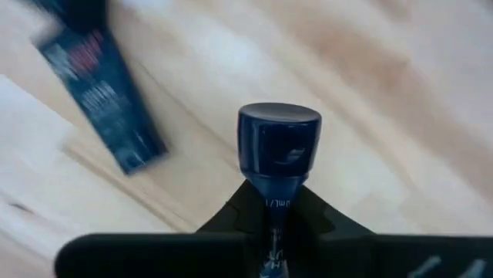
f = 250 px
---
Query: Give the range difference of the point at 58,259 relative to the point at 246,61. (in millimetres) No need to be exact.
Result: About -121 mm.
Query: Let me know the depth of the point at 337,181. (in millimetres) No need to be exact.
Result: About 167 mm.
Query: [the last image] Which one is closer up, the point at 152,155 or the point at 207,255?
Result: The point at 207,255.
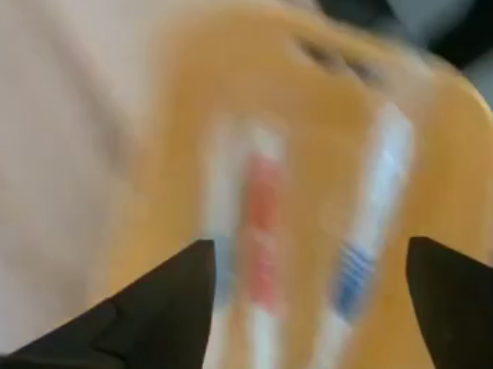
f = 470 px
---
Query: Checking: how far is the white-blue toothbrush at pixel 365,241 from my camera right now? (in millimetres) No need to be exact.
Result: About 211 mm.
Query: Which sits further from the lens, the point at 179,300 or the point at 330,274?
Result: The point at 330,274.
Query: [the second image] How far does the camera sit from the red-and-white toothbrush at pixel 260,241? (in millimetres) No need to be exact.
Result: About 225 mm.
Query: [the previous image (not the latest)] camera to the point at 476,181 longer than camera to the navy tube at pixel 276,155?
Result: Yes.
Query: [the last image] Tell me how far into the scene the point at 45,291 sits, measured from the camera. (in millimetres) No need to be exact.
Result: About 211 mm.
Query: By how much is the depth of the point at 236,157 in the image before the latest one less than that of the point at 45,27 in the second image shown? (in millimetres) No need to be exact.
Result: 55 mm.
